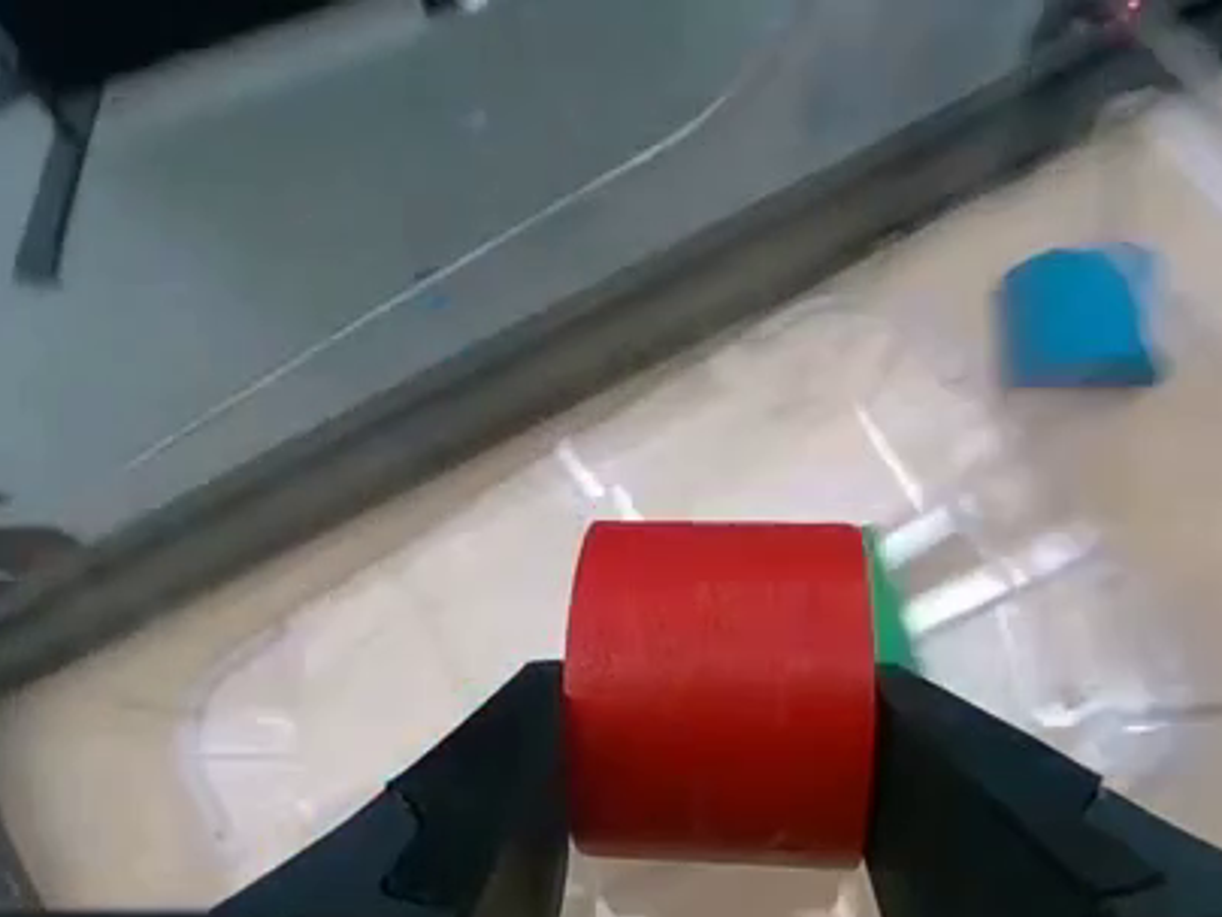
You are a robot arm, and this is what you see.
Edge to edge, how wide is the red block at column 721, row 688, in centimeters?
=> about 2.9 cm
